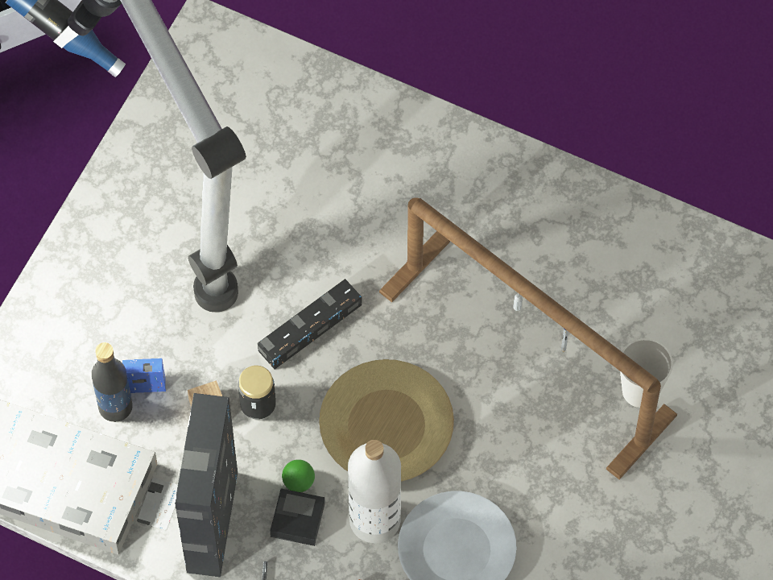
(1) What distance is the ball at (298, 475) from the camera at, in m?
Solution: 5.14
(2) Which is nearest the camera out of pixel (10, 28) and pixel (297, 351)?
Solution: pixel (297, 351)
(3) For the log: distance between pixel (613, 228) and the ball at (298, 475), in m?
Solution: 0.76
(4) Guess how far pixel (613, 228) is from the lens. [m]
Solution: 5.41
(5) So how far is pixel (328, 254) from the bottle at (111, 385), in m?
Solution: 0.51
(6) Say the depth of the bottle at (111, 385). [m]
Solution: 5.11
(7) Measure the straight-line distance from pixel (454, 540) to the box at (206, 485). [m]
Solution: 0.52
